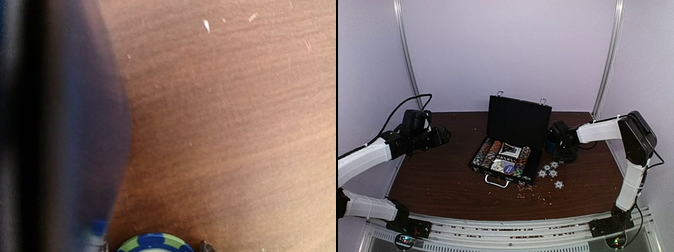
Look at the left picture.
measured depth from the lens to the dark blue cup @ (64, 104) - 89 mm.
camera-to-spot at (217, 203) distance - 96 mm.
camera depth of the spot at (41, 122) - 88 mm.
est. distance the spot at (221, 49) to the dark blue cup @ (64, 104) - 70 mm.
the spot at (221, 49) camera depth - 96 mm.
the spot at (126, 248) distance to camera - 86 mm.
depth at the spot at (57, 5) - 88 mm.
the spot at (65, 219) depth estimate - 89 mm.
